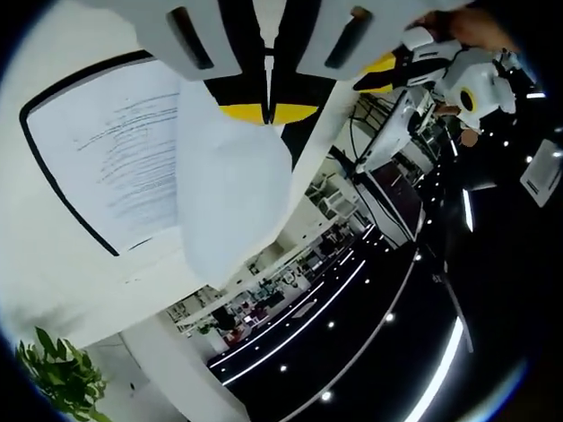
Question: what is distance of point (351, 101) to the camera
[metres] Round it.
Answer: 0.4

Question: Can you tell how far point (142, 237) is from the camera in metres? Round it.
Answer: 0.3

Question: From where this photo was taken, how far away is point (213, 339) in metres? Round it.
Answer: 5.1

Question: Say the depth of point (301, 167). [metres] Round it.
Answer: 0.6

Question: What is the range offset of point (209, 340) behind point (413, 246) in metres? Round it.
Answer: 1.1

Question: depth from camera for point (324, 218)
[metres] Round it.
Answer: 2.9

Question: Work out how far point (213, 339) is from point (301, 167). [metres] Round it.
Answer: 6.8

